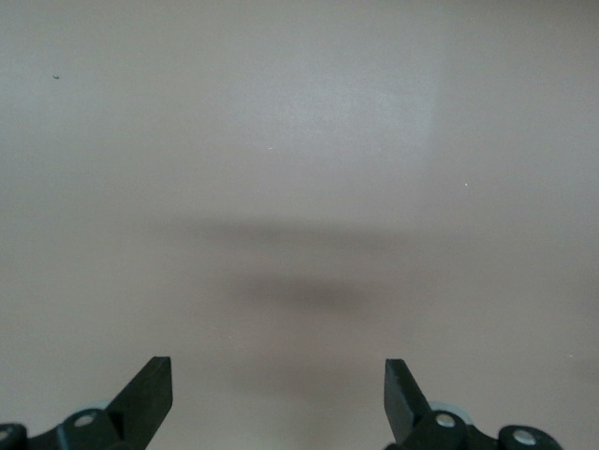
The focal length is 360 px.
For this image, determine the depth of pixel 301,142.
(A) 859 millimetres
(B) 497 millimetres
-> B
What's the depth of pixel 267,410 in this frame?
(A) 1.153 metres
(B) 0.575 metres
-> B
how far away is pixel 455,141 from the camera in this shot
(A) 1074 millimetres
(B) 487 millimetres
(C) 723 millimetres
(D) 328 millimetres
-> B
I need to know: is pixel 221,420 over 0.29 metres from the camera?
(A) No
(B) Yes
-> B
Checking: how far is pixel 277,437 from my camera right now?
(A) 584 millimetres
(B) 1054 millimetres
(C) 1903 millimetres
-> A
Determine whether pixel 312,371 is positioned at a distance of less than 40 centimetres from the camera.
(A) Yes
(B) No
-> B
